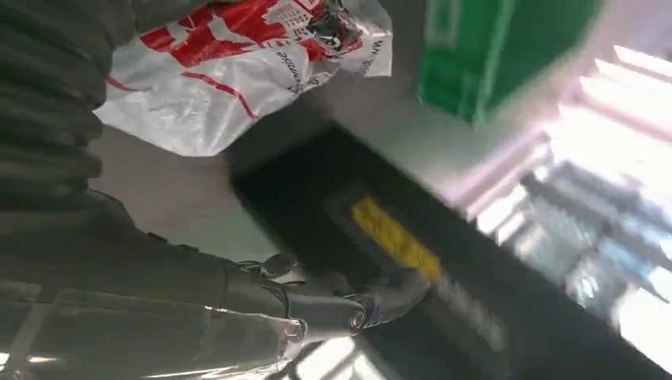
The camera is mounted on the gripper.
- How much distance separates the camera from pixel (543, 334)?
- about 23.7 centimetres
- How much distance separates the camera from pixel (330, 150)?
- about 38.3 centimetres
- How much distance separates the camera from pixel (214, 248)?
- about 43.2 centimetres
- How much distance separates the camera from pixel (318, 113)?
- about 38.9 centimetres
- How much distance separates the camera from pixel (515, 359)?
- about 22.9 centimetres
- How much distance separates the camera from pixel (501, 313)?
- about 25.0 centimetres
